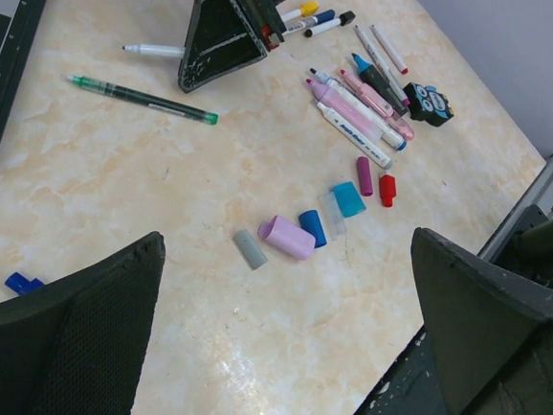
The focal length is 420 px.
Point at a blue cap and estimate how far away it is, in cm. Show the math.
Pixel: (347, 196)
Endpoints: (342, 183), (355, 215)
Size in pixels = √((355 - 342)² + (215 - 183)²) = 35 px
Actual size ≈ 3.2 cm
Distance from the camera = focal length × actual size / size in pixels = 420 × 3.2 / 35 = 38.4 cm
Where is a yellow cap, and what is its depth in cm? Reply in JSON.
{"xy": [308, 8], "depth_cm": 51.2}
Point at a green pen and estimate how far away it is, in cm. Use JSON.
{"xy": [105, 88], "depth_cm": 32.2}
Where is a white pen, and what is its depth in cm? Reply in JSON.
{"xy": [398, 60], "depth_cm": 57.2}
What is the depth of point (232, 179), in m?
0.350
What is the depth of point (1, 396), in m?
0.063
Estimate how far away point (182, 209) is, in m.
0.315
